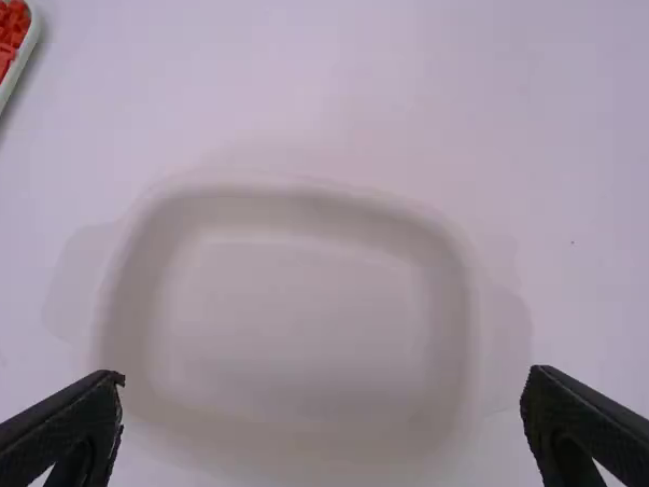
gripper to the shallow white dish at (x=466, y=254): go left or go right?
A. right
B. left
A.
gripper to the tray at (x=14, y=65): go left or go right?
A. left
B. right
A.
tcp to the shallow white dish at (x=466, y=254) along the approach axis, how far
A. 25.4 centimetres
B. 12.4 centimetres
B.
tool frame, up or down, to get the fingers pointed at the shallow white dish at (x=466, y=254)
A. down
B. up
A.
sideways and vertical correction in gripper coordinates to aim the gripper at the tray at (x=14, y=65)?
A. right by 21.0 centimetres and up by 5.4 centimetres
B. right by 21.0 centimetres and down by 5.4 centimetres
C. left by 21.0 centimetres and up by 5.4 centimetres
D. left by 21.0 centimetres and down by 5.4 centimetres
C.
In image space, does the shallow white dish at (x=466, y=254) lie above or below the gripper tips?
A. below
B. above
B.
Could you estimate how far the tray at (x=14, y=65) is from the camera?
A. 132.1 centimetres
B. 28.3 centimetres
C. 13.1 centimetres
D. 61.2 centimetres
B.
